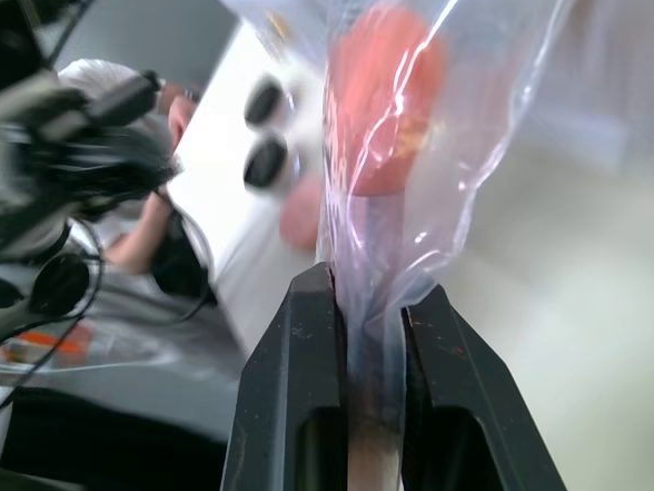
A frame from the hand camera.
Give me the range from the camera to the spot at (25, 25). A rough figure will do.
19 cm
From where the camera sits, does the spot at (416, 374) lie nearer than the spot at (250, 159)? Answer yes or no.
yes
What's the distance to the spot at (12, 151) from the camera position? A rough figure will do.
19 cm
how far is the spot at (416, 374) from the spot at (25, 25) in real life
A rough figure will do.
23 cm
Straight-line distance, the spot at (12, 151) to the spot at (280, 200)? A rough figure will do.
22 cm
What's the depth of the spot at (16, 133) in this frame? A rough figure will do.
18 cm
What's the as-the-crow-flies distance from the spot at (16, 133) to the spot at (250, 159)? A rough figure will do.
23 cm
How far into the scene is the spot at (280, 200), counting from the camera? A rough figure will do.
38 cm
